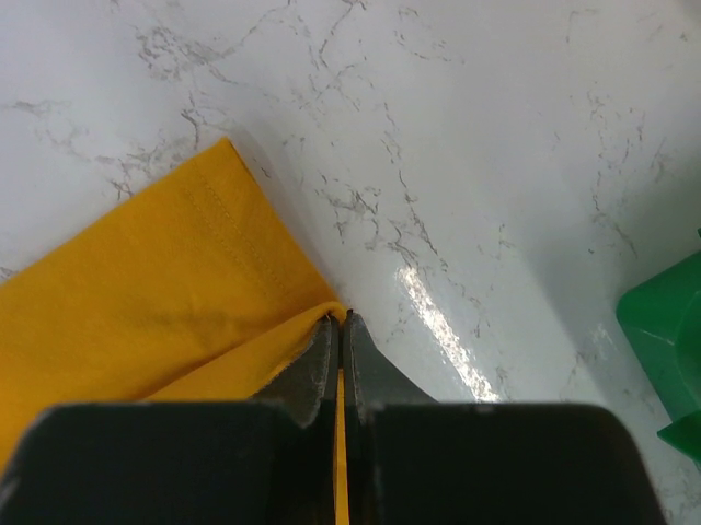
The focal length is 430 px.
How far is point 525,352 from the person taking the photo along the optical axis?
6.42 inches

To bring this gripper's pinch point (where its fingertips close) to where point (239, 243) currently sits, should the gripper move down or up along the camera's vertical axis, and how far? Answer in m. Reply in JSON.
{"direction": "up", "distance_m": 0.028}

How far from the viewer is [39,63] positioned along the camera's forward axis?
151 mm

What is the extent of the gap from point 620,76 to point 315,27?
112 millimetres

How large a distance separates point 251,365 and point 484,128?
0.122m

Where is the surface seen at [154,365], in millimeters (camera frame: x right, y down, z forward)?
(-70, 37, 155)

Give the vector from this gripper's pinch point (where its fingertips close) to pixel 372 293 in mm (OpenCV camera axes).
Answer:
(11, -10, 11)

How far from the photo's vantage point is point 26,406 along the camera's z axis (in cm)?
15.2

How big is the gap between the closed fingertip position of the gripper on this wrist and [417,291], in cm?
3.2

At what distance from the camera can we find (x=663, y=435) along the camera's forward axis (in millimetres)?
153

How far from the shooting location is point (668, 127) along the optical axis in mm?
156

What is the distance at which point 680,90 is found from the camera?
155 mm

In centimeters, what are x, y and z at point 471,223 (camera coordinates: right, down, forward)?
(4.5, -1.5, 15.8)

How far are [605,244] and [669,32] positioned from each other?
0.079 meters

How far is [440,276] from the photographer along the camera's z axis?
16.0cm

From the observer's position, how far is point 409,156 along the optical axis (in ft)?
0.510

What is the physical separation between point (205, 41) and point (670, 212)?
0.598 feet

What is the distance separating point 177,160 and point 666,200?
0.596 ft

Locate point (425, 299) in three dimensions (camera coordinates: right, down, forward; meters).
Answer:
(0.029, 0.013, 0.160)

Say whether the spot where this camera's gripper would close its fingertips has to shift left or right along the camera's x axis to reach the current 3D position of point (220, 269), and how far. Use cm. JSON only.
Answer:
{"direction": "left", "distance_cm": 4.4}

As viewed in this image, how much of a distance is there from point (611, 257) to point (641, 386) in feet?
0.173

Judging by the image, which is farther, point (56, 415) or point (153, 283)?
point (153, 283)

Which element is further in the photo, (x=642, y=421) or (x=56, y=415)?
(x=642, y=421)

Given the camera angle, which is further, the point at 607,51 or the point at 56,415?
the point at 607,51

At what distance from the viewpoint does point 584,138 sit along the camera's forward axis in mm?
156
